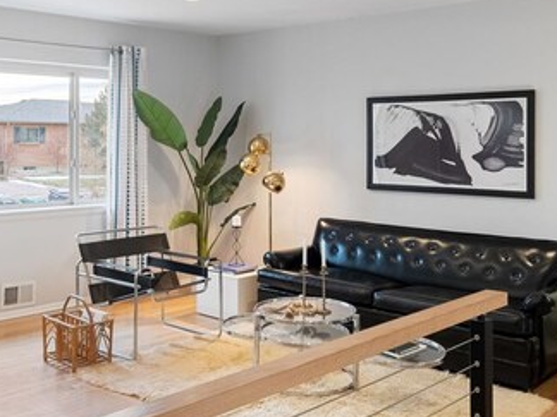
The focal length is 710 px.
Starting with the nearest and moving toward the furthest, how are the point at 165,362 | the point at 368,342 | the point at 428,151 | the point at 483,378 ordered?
the point at 368,342 → the point at 483,378 → the point at 165,362 → the point at 428,151

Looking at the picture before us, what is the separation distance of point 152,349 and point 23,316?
4.74 feet

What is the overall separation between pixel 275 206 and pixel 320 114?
99cm

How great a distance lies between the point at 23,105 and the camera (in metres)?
5.76

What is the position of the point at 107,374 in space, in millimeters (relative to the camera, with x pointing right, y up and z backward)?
(-1067, -1032, -4438)

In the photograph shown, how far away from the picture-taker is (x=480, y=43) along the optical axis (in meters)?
5.27

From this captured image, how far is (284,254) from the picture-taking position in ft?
18.5

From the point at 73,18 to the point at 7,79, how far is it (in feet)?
2.52

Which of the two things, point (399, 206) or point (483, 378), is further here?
point (399, 206)

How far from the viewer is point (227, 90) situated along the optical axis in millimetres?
7059

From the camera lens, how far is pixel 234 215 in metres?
6.48

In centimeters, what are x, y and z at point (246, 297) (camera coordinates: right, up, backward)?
(-27, -73, -588)

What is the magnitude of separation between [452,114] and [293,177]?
1690mm

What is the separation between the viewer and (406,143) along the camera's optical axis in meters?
5.70

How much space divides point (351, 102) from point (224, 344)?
7.66 feet

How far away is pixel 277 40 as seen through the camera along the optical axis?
656 cm

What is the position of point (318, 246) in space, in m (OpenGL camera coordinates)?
(0.33, -0.31, -5.96)

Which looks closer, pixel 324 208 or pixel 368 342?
pixel 368 342

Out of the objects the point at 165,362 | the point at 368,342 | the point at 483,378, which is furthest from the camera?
the point at 165,362

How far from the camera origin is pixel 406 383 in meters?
4.33

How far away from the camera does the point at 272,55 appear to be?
661cm

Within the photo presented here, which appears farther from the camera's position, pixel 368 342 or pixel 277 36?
pixel 277 36

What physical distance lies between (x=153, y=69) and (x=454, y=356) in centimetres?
373
